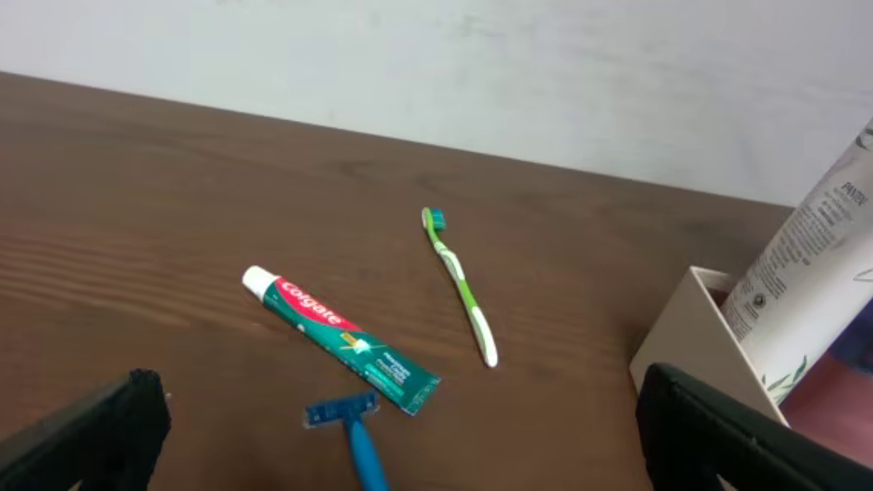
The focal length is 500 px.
Grasp planning: width of the toothpaste tube? Answer in cm. Round it. 2 cm.
What's the physical length of the toothpaste tube? Answer in cm. Round it. 15 cm.
Farther one, the blue razor or the green toothbrush? The green toothbrush.
Judging from the image, how far is the toothpaste tube seen at (405, 382) from the green toothbrush seen at (433, 217)? Answer in cm. Round it. 19 cm.
Say the depth of the toothpaste tube. Answer in cm. Round it. 29 cm.
